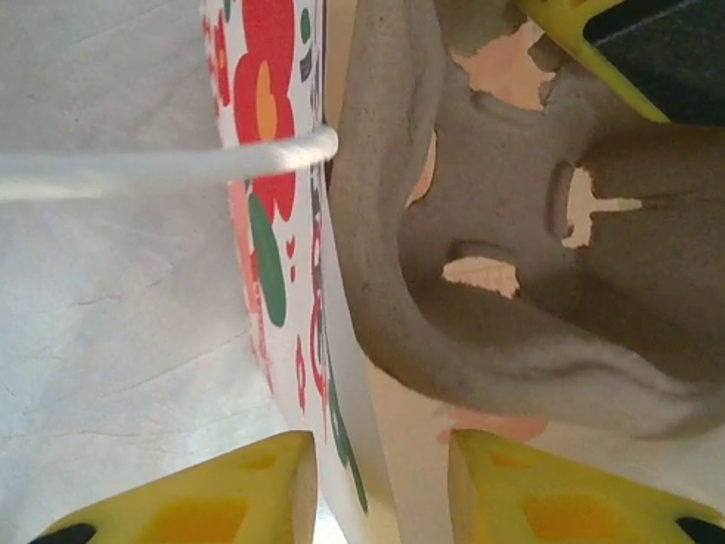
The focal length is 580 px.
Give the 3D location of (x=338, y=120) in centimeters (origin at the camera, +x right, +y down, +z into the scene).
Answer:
(-0.4, -2.3, 8.7)

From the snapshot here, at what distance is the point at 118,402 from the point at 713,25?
331mm

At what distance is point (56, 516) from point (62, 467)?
0.025m

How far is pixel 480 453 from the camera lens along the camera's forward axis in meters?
0.081

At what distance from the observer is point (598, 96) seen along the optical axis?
5.59 inches

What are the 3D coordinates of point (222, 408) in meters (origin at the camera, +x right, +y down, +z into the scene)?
(-0.080, 0.078, 0.339)

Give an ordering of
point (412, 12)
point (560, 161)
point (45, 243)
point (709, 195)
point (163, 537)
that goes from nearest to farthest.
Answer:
1. point (163, 537)
2. point (412, 12)
3. point (709, 195)
4. point (560, 161)
5. point (45, 243)

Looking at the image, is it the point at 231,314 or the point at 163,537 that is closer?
the point at 163,537

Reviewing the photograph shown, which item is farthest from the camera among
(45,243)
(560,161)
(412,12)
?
(45,243)

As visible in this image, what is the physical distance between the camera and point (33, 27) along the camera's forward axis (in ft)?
1.108

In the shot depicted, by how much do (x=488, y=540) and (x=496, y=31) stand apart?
0.108m

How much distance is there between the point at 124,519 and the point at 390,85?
0.068m

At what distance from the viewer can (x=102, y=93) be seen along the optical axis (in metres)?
0.341

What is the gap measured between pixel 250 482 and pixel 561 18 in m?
0.095

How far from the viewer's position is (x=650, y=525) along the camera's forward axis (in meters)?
0.063

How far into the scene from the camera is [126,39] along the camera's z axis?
34.6 cm

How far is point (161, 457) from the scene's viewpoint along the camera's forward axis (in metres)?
0.332

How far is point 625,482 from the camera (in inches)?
2.85

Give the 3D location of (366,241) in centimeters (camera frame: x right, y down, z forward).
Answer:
(0.1, -0.5, 8.9)

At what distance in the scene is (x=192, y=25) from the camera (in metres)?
0.352

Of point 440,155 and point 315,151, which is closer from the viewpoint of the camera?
point 315,151

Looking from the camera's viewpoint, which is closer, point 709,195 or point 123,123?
point 709,195

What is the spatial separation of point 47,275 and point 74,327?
0.033 metres
